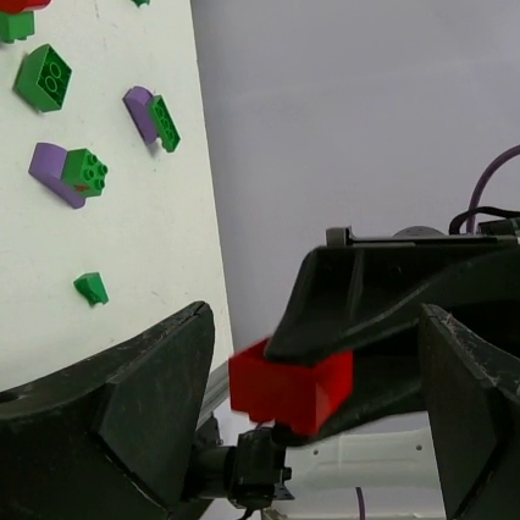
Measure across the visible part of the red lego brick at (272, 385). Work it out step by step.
Actual size ≈ 4.2 cm
Opposite edges: (230, 379), (347, 396)
Size in the image = √((347 - 230)² + (396 - 379)²) = 118 px
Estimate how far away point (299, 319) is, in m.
0.18
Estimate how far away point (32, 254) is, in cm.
40.4
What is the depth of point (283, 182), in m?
0.86
